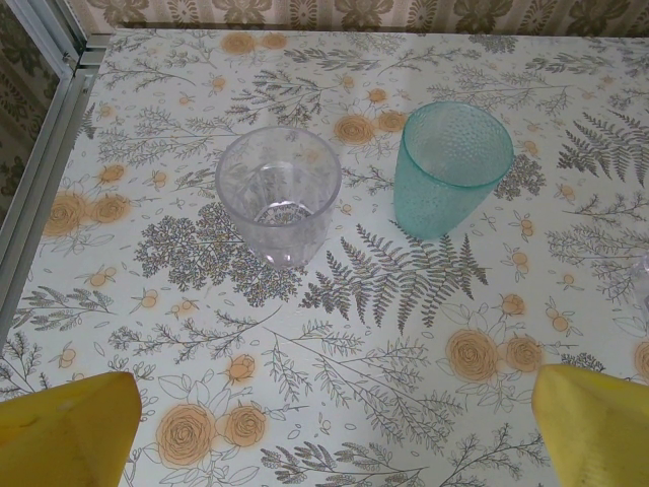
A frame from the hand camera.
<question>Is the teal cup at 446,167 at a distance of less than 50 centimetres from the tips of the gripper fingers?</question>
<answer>yep</answer>
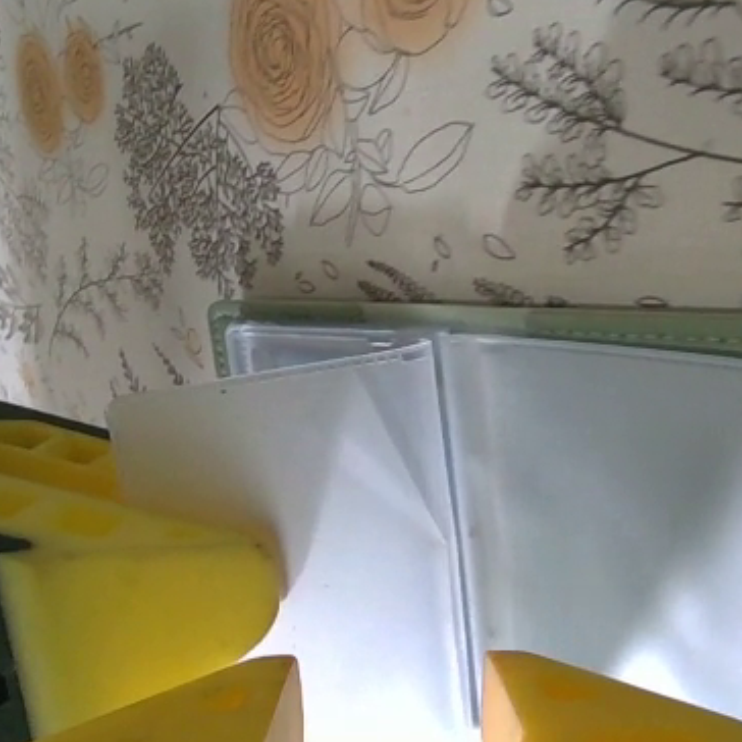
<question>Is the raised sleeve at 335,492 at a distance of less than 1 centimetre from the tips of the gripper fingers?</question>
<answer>nope</answer>
